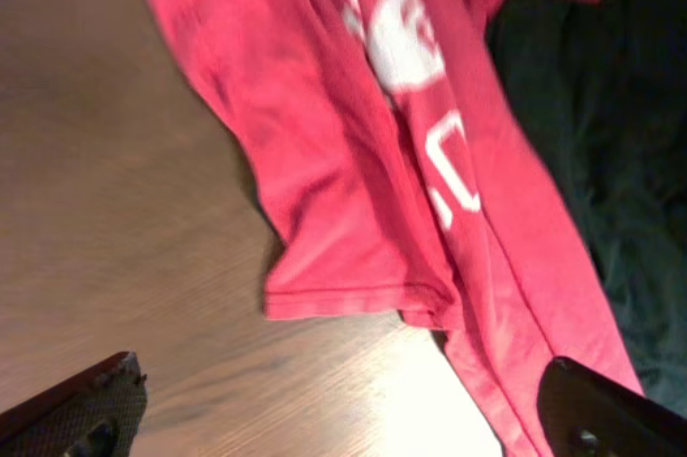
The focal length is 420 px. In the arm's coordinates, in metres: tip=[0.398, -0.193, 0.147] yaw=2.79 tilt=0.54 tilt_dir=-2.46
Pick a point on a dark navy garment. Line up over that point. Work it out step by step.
Dark navy garment: pixel (632, 158)
Where the gripper would land: (263, 289)
Offset right in the picture: about 0.262 m
Offset up in the picture: about 0.089 m
Picture right, in the arm's axes = (cos(yaw), sin(yaw)) = (cos(2.79), sin(2.79)) = (-0.939, 0.344)
Picture up, in the arm's axes = (-sin(yaw), cos(yaw)) = (-0.344, -0.939)
Move = offset right * picture right + offset up * picture up = 0.262 * (-0.939, 0.344) + 0.089 * (-0.344, -0.939) = (-0.277, 0.007) m
New position = tip + move = (0.398, -0.193) + (-0.277, 0.007) = (0.121, -0.186) m
Distance to move = sqrt((-0.277)^2 + 0.007^2) = 0.277 m
Lined up already (within 0.02 m)? 0.277 >= 0.02, so no
